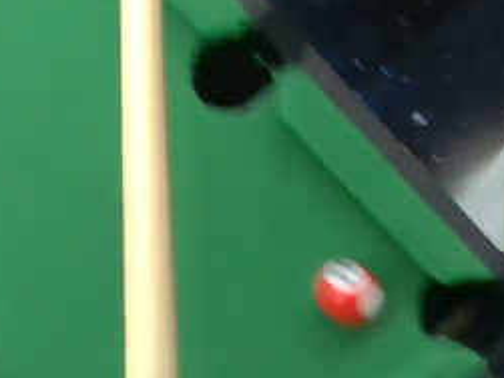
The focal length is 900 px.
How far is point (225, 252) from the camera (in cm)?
37.0
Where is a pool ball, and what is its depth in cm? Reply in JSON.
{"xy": [348, 292], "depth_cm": 37.2}
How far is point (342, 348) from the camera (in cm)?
38.1
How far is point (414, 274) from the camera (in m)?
0.381
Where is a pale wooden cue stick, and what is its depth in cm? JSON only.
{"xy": [151, 354], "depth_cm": 16.4}
